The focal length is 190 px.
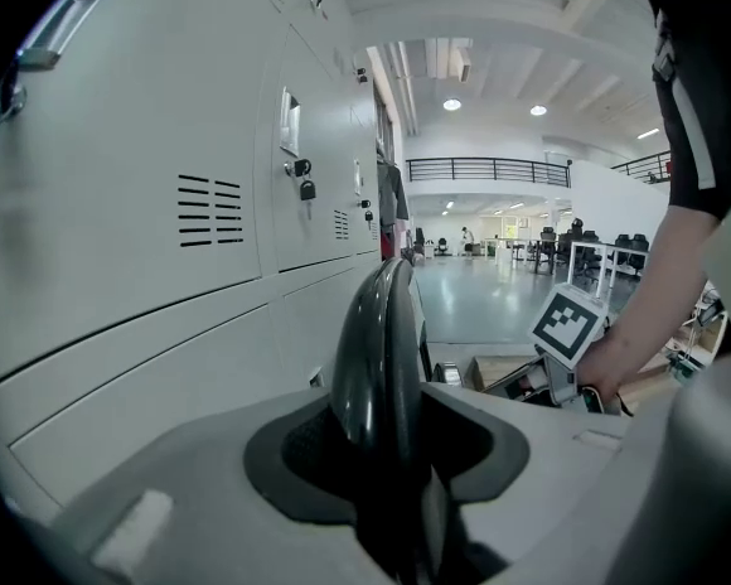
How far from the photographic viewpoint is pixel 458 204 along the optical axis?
212.54 inches

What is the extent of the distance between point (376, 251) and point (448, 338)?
3.236 ft

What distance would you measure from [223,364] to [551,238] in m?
6.699

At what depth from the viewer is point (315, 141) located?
276 mm

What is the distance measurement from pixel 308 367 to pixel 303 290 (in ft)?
0.398

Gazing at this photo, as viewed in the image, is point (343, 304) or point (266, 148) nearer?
point (266, 148)

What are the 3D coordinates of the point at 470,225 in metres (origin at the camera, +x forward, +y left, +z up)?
(5.524, -3.435, 2.236)

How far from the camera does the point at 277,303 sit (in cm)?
22.8

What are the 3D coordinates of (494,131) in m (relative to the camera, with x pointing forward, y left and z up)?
(4.444, -4.286, 5.533)

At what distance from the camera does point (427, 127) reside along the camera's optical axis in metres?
5.092

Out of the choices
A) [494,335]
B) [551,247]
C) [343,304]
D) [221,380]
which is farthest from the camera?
[551,247]

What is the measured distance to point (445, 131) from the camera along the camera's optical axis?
4.971 metres

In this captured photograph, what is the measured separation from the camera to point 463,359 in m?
1.207

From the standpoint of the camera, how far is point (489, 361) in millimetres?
1086

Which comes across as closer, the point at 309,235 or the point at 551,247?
the point at 309,235

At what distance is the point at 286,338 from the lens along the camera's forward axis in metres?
0.242

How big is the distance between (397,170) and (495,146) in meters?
6.444

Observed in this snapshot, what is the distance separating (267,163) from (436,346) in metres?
1.337

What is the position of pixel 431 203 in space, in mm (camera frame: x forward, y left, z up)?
(5630, -2118, 2908)

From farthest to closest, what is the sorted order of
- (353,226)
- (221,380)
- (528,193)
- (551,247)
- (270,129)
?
(528,193) > (551,247) > (353,226) > (270,129) > (221,380)

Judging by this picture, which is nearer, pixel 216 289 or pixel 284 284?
pixel 216 289

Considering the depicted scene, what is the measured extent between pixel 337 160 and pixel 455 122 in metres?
7.702

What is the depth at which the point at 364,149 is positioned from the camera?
0.533m
